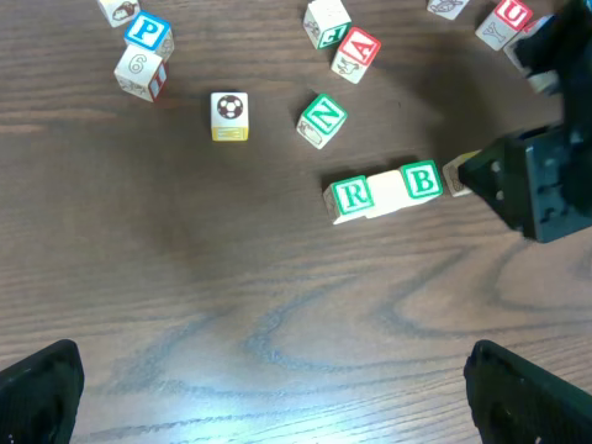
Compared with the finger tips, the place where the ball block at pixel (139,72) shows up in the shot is higher.
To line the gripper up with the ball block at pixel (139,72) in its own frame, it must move 3.9 cm up.
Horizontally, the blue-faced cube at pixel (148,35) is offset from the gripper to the left.
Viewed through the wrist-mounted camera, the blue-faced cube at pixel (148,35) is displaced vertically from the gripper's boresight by 6.6 cm up.
